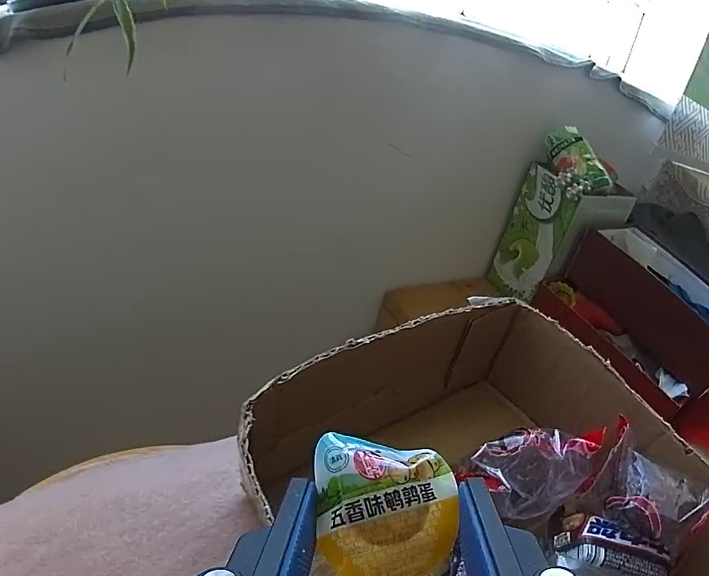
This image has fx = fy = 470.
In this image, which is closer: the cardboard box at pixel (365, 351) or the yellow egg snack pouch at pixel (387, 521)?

yellow egg snack pouch

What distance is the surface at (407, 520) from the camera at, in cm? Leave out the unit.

10.6

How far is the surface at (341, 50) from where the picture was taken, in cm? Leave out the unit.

50.1

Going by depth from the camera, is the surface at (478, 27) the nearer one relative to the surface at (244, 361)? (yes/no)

yes

